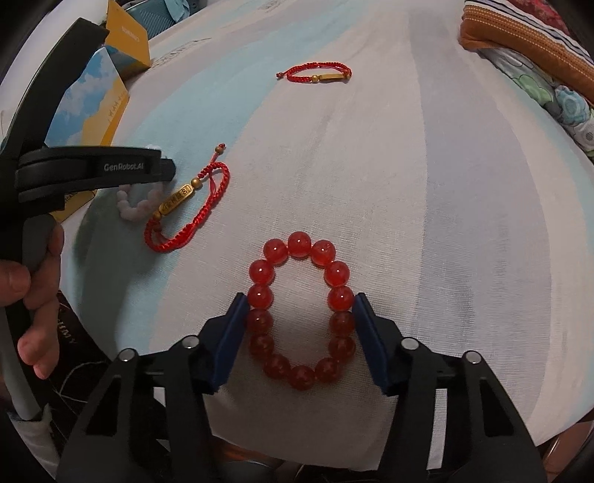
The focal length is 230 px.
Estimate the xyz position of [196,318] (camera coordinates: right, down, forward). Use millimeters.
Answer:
(-61, 43, 116)

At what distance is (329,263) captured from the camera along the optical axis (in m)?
0.122

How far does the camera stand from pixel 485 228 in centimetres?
12.9

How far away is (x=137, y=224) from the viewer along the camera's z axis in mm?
142

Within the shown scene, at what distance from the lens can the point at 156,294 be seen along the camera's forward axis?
122 mm

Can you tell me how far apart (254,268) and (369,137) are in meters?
0.129

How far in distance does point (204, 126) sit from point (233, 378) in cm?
20.0

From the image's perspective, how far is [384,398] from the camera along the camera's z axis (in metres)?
0.095

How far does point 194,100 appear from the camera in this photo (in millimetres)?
199

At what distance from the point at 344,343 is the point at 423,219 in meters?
0.091

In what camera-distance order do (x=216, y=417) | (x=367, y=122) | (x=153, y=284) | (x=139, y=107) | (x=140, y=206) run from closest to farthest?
(x=216, y=417), (x=153, y=284), (x=140, y=206), (x=367, y=122), (x=139, y=107)

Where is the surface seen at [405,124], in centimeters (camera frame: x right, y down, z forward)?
(9.0, -10.4, 16.8)

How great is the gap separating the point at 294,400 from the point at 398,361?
6.2 cm

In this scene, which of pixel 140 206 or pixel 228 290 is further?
pixel 140 206

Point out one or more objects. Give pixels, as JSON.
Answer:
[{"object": "red bead bracelet", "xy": [300, 308]}, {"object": "red cord bracelet", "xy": [186, 212]}]

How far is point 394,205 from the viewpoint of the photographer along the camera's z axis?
138mm

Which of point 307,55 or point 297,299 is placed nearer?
point 297,299

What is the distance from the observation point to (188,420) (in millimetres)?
41
